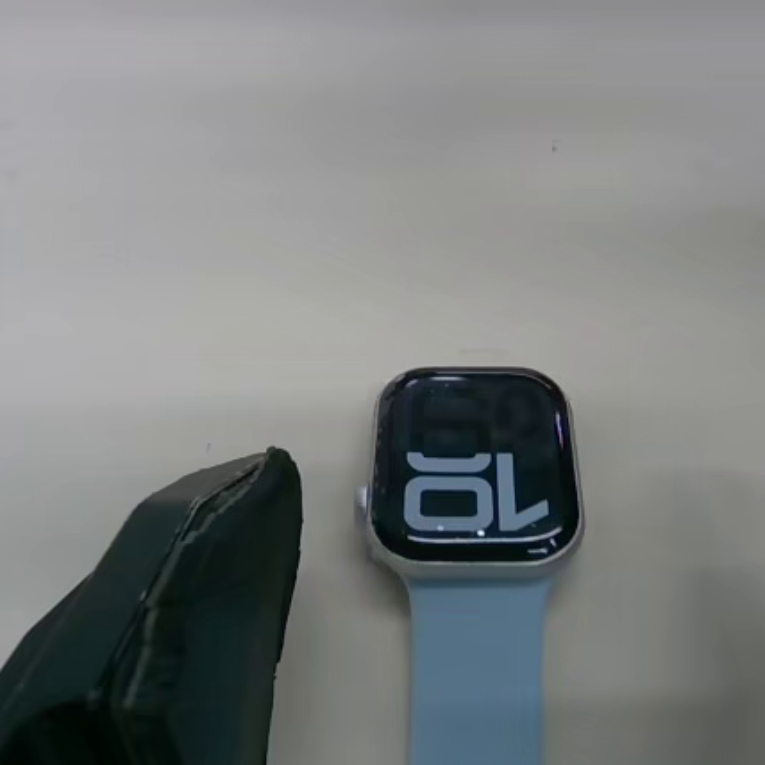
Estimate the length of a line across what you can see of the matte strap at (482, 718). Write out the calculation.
Real span ~ 2.0 cm
Opposite edges: (411, 717), (540, 719)
Apparent span = sqrt((540 - 411)**2 + (719 - 717)**2) = 129 px
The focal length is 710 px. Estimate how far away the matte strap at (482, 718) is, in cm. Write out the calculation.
Distance = focal length * real span / apparent span = 710 * 2.0 / 129 = 11.0 cm
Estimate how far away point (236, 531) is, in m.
0.07
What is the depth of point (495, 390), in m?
0.13
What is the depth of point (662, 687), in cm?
10.9
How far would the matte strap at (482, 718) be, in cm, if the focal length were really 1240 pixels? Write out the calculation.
Distance = focal length * real span / apparent span = 1240 * 2.0 / 129 = 19.2 cm
